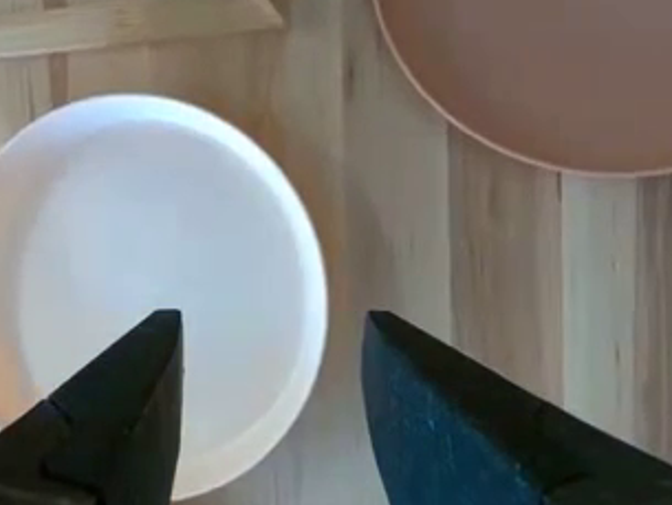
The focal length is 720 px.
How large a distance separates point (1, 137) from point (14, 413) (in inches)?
5.46

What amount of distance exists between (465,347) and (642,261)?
3.02 inches

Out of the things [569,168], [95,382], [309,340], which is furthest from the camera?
[309,340]

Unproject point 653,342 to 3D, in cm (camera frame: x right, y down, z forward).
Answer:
(12.4, 3.5, 30.9)

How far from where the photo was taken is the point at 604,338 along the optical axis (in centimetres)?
31.1

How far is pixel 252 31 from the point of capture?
32.1 centimetres

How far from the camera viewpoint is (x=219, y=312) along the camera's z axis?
12.99 inches

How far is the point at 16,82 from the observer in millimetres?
336

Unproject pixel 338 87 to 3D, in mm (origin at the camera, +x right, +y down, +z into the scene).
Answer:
(0, -73, 318)

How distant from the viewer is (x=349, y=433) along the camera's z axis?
0.326 metres

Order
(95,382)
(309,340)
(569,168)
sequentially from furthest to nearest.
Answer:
(309,340) > (569,168) > (95,382)

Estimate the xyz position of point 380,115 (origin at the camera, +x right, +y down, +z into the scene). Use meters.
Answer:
(0.018, -0.060, 0.316)

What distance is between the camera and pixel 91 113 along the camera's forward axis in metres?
0.316

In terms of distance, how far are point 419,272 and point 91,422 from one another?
0.259 meters

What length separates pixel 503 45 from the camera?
1.005ft

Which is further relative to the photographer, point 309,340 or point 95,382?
point 309,340

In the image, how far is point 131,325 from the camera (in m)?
0.336

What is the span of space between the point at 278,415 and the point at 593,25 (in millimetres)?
207

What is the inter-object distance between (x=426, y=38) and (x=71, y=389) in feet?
0.858

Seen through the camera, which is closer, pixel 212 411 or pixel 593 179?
pixel 593 179

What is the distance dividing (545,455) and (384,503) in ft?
0.896

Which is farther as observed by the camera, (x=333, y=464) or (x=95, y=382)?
(x=333, y=464)

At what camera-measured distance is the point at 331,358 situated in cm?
32.6
